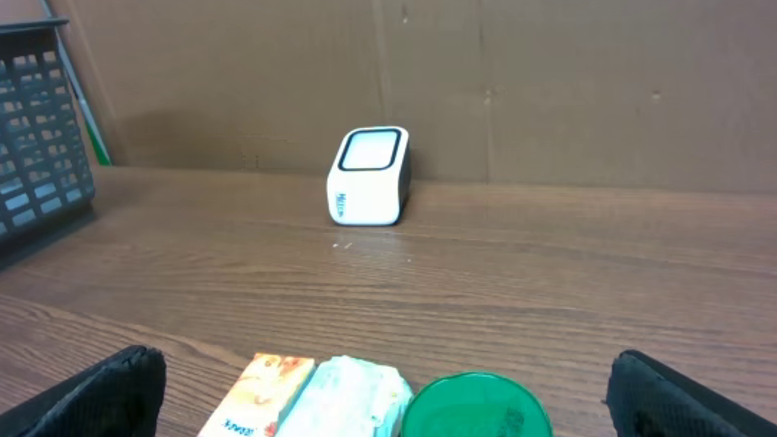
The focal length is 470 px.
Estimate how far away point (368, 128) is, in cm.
62.2
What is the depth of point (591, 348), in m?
0.345
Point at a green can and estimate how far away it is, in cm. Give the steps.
Position in the image: (476, 419)
Edges: (405, 416), (547, 416)
Size in the image = 547 − 405 = 142 px
True size ≈ 6.2 cm
Distance = focal length × true size ÷ size in the image = 470 × 6.2 ÷ 142 = 20.5 cm
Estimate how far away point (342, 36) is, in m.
0.640
